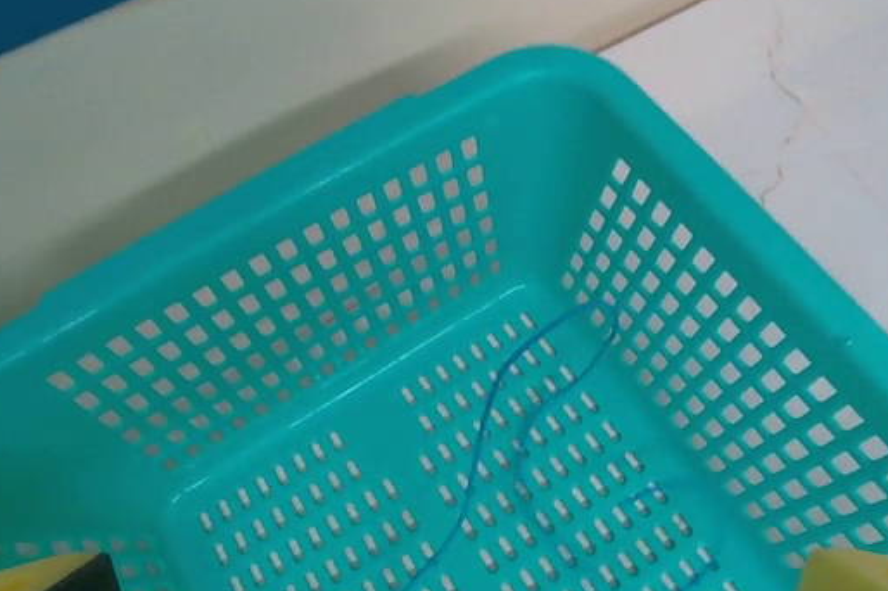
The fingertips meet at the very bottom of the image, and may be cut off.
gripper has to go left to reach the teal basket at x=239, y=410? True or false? True.
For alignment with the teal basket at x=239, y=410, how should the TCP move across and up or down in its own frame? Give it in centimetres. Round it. Left by 8 centimetres; down by 7 centimetres.
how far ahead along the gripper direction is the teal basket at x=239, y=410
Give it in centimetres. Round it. Approx. 16 centimetres.
